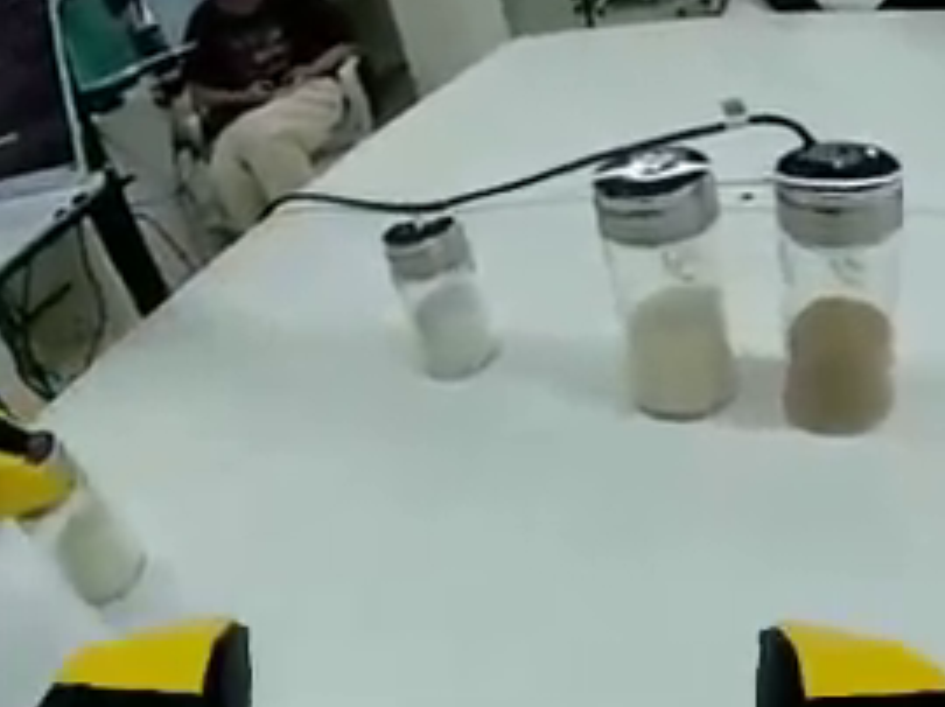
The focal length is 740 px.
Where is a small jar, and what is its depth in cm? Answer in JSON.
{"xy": [656, 197], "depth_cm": 29.5}
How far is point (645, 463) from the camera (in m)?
0.334
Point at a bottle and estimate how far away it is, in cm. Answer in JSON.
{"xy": [428, 253], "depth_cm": 38.9}
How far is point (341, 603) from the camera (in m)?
0.305
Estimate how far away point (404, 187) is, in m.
0.713
